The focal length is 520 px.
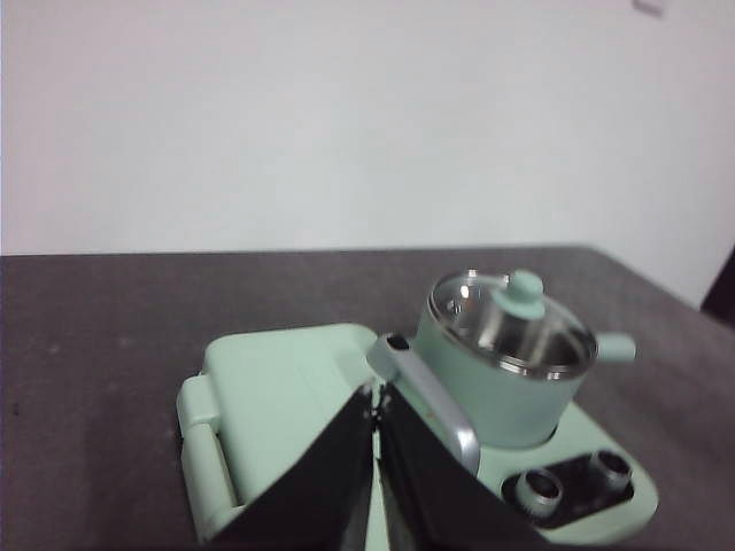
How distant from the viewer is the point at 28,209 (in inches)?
24.83

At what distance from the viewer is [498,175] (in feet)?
3.116

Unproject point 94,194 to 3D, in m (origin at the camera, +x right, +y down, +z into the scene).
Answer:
(-0.353, -0.102, 0.657)

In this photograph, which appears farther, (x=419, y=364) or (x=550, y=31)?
(x=550, y=31)

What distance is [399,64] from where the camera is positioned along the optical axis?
2.479 feet

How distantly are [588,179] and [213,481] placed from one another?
3.151 feet

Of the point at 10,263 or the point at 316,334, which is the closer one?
the point at 316,334

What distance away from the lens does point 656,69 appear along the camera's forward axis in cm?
99.2

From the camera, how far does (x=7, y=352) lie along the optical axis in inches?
19.69

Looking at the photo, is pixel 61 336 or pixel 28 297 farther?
pixel 28 297

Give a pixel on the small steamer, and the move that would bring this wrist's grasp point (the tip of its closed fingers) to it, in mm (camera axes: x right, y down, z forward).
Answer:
(505,380), offset (104, 57, 288)

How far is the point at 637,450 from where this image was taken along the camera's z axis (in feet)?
1.924

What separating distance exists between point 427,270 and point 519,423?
0.447m

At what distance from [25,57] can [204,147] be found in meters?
0.210

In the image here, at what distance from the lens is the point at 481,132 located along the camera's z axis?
2.900ft

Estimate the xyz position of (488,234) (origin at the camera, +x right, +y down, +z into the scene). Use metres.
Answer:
(0.219, -0.081, 1.017)

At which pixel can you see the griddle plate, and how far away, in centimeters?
[277, 402], 40.2 centimeters

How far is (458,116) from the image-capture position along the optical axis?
0.847 m

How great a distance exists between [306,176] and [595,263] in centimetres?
63.5
